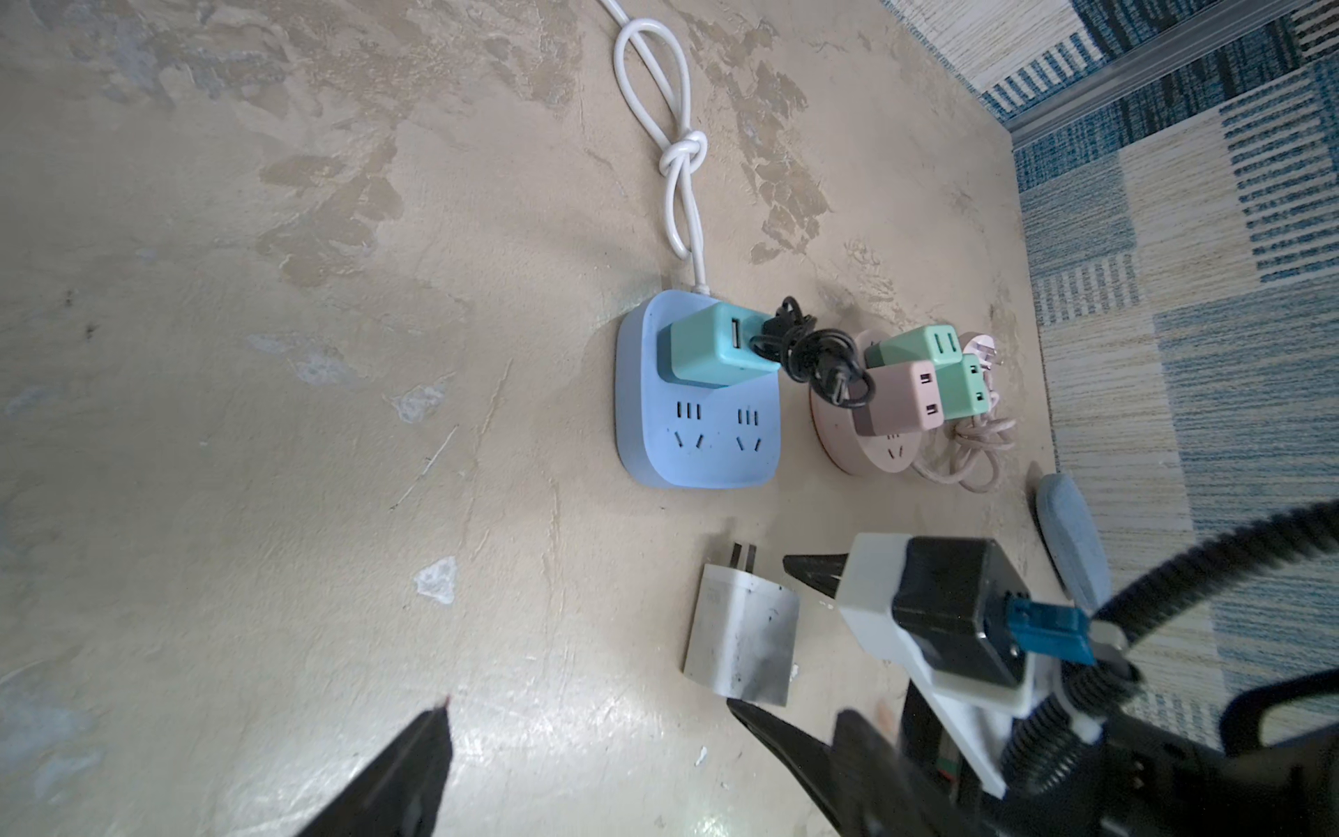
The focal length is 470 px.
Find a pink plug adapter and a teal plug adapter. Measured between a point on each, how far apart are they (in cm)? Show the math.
Pink plug adapter: at (904, 408), depth ≈ 32.6 cm
Teal plug adapter: at (964, 393), depth ≈ 33.4 cm
Offset across the image ≈ 4.9 cm
Depth offset = 33.4 − 32.6 = 0.8 cm
Distance = √(offset across the image² + depth offset²) = √(4.9² + 0.8²) = 5.0 cm
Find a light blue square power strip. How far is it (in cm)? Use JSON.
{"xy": [699, 437], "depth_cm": 25.0}
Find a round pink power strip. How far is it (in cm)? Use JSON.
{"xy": [862, 455], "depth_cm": 35.1}
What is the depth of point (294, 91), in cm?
18.2
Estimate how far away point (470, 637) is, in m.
0.199
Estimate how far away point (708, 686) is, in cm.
23.7
